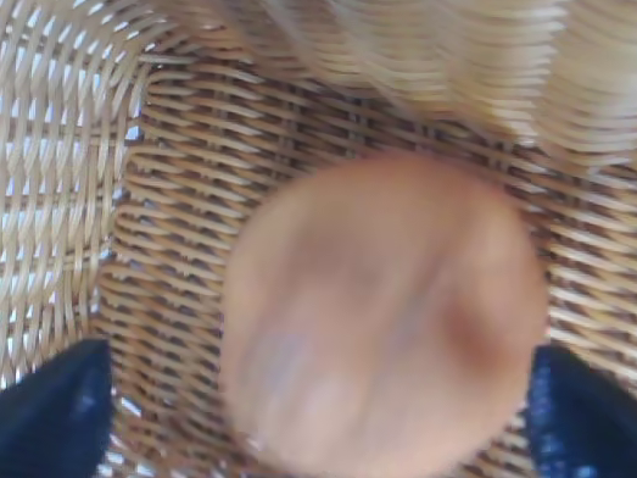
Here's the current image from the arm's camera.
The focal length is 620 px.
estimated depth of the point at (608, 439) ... 9.4 cm
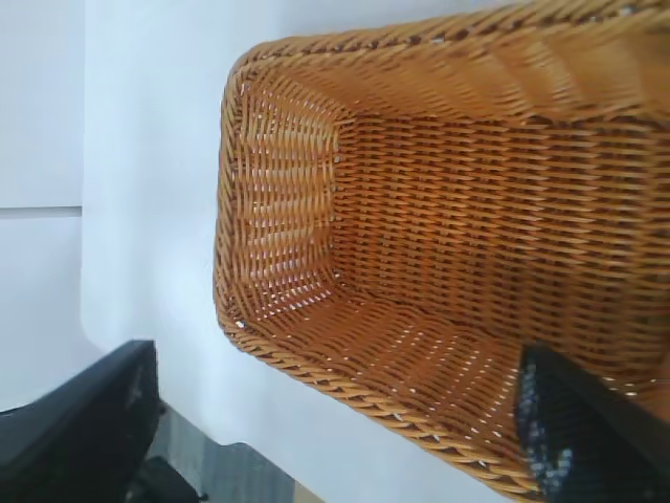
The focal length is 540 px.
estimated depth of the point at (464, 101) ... 28.3 cm
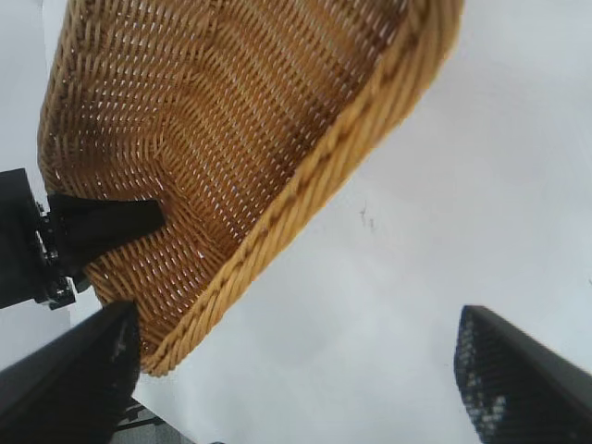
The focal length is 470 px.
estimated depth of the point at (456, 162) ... 25.7 cm
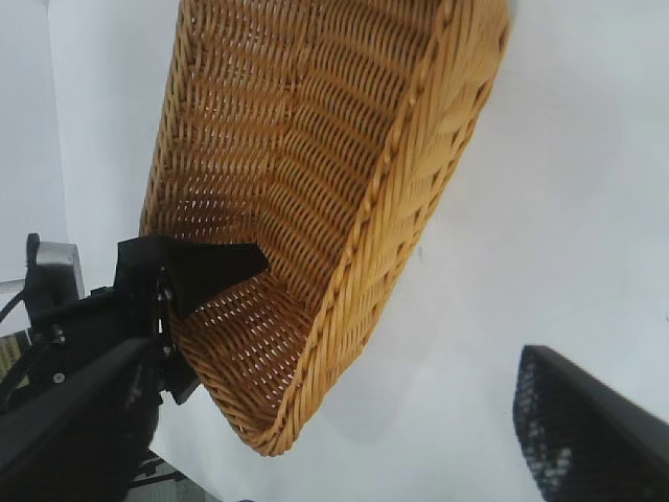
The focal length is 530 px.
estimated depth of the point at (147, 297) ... 30.1 cm
